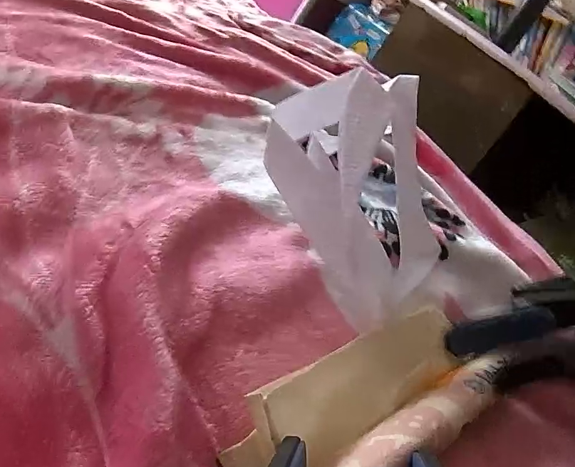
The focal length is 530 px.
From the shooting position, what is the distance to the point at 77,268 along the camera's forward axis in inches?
6.30

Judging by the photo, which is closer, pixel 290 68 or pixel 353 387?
pixel 353 387

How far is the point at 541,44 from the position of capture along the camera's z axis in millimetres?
1296

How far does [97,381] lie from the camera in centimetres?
13.3

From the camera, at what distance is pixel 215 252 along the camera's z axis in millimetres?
209

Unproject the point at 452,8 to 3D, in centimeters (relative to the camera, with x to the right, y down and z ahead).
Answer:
(43.0, -64.1, 133.9)

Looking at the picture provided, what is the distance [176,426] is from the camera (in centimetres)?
13.3

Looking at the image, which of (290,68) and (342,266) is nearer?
(342,266)

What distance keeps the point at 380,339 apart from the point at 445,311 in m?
0.083

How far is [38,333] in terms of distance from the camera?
0.443 ft

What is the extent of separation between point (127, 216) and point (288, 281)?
0.069 meters

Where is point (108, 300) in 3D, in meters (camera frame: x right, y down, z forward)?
(-0.055, 0.019, 0.157)

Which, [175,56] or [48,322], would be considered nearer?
[48,322]

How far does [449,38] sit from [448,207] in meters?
0.849

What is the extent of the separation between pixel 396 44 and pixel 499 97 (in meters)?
0.317

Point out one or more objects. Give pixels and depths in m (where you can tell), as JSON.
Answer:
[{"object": "shopping bag", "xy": [395, 441], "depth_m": 0.154}, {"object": "pink flowered blanket", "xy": [3, 207], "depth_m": 0.163}, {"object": "white handles", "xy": [353, 188]}]

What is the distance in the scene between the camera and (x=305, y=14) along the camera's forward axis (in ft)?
5.379

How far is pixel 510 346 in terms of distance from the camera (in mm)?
225
